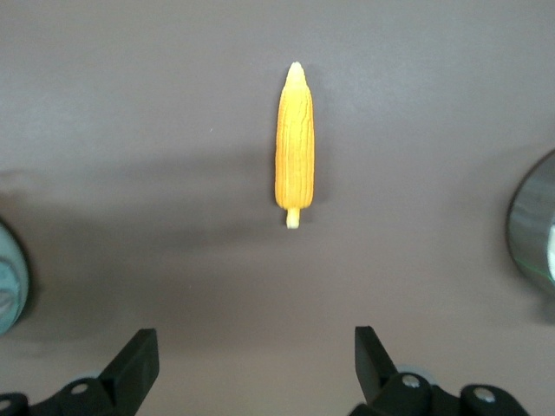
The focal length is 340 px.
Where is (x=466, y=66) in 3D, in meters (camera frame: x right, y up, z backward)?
(0.233, 0.179, -0.415)

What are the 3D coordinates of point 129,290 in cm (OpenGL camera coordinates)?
(-23.8, -12.9, -53.0)

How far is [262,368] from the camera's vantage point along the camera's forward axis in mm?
555

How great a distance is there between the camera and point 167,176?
47.6 cm

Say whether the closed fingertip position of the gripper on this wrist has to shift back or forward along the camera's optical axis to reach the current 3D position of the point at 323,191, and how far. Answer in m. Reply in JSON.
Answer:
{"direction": "forward", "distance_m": 0.305}

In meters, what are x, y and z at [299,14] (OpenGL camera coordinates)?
(0.025, 0.241, -0.411)

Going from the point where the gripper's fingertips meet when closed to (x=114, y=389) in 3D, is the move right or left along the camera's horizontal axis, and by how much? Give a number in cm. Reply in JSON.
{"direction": "left", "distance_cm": 4.5}

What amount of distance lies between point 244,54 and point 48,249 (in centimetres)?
42.0

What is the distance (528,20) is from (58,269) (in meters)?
0.735

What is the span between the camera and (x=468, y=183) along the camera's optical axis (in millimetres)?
453

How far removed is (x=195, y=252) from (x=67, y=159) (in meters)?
0.227

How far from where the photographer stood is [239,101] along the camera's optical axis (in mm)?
443

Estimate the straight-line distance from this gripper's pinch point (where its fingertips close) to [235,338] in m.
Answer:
0.411

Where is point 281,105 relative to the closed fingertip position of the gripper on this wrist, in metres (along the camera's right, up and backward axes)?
(0.013, 0.190, -0.255)

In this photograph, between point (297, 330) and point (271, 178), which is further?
point (297, 330)

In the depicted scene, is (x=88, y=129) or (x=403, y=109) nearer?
(x=403, y=109)

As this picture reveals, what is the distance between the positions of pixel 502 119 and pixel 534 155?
6.8cm

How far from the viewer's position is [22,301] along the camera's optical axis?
0.496 meters

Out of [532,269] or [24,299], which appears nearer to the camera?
[532,269]

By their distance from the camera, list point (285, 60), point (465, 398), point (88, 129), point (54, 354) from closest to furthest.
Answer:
point (465, 398) < point (285, 60) < point (88, 129) < point (54, 354)

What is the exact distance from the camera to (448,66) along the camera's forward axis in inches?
16.38

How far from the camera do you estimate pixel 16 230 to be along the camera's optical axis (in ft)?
1.681

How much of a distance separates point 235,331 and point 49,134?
1.314ft

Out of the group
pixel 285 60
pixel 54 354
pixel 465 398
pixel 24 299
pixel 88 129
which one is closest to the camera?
pixel 465 398

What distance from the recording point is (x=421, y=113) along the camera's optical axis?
0.433m

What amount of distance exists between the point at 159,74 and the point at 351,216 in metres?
0.322

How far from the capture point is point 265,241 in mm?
494
